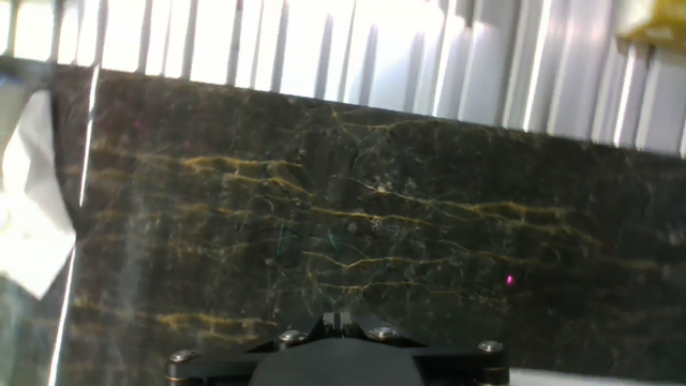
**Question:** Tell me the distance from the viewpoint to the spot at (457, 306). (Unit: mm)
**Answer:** 436 millimetres.

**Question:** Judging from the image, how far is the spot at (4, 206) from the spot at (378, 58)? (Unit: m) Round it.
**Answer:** 0.36 metres.

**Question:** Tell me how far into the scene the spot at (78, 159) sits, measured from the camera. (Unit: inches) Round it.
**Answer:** 17 inches.

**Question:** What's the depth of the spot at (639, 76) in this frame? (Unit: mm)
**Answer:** 420 millimetres.

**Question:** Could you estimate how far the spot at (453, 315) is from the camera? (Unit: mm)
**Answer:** 436 millimetres.

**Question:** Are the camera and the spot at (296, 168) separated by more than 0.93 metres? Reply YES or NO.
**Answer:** NO.

